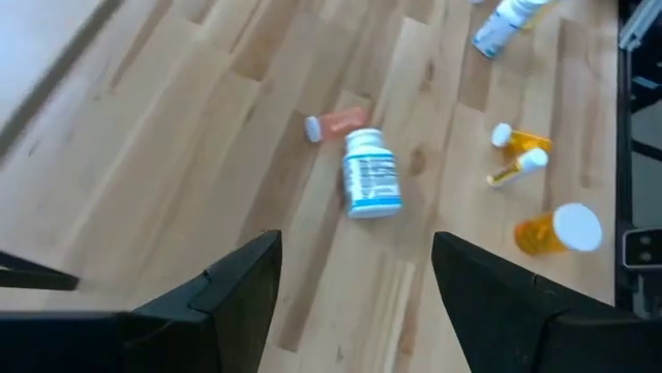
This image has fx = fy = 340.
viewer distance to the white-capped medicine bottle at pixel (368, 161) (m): 0.324
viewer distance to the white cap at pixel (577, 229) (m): 0.307
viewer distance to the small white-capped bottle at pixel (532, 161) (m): 0.319
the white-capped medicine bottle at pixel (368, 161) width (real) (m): 0.051
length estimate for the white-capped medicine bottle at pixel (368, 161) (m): 0.088
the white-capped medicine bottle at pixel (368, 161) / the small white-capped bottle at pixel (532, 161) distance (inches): 6.2
